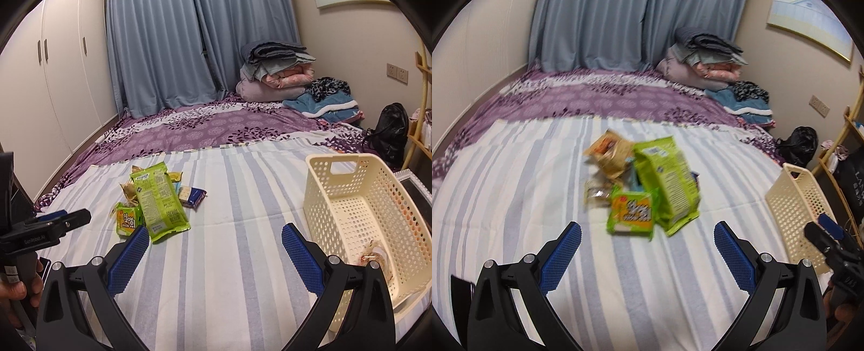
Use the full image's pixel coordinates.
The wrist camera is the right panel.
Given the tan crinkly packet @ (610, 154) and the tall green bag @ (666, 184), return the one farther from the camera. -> The tan crinkly packet, it's more distant.
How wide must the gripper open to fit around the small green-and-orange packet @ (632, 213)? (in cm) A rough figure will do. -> About 6 cm across.
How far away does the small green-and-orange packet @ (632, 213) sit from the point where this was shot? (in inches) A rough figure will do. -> About 9 in.
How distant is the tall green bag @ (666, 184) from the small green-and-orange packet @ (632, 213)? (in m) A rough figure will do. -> It's about 0.07 m.
